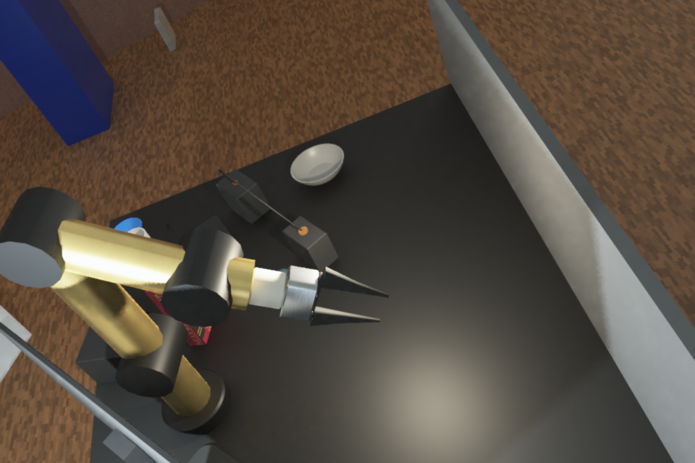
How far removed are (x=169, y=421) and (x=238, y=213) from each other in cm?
56.6

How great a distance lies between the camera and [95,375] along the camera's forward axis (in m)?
1.481

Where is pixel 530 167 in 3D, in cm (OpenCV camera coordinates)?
(31.4, -11.0, 123.1)

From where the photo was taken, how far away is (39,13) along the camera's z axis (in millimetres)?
3752

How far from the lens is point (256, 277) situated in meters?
1.051

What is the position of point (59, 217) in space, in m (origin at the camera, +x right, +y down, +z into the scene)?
(-0.410, -0.020, 1.019)

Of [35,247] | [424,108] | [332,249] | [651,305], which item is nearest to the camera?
[651,305]

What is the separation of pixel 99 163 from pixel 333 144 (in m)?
2.532

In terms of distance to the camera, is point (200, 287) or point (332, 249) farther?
point (332, 249)

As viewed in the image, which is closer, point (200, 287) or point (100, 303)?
point (200, 287)

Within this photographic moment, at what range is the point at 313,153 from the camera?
1.763 metres

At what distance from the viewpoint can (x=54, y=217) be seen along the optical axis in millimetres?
1015

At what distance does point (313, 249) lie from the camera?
1.469 m

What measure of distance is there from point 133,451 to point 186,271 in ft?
0.861

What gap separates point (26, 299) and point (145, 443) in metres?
2.790

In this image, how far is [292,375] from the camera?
4.446ft

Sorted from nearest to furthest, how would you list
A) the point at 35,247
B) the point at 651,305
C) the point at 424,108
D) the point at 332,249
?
the point at 651,305
the point at 35,247
the point at 332,249
the point at 424,108

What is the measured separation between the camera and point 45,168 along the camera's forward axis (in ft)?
13.296

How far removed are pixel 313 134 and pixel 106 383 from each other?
2116 millimetres

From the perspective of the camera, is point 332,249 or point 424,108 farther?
point 424,108

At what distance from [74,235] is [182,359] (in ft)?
1.157

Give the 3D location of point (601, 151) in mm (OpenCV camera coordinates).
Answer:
(974, -306, 2741)

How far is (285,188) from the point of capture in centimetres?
174.8
